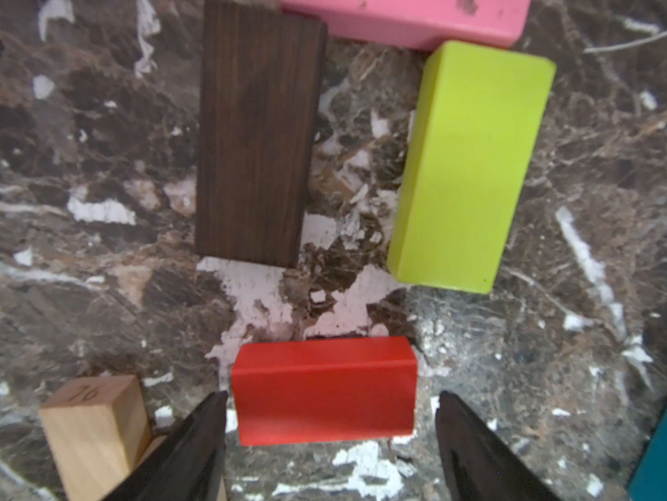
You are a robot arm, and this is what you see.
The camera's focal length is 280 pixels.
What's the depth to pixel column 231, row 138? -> Roughly 72 millimetres.
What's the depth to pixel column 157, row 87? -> Roughly 82 millimetres.
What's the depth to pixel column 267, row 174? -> Roughly 74 millimetres.
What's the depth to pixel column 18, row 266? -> Roughly 94 millimetres.
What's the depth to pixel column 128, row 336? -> Roughly 101 millimetres.
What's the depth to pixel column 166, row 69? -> Roughly 81 millimetres.
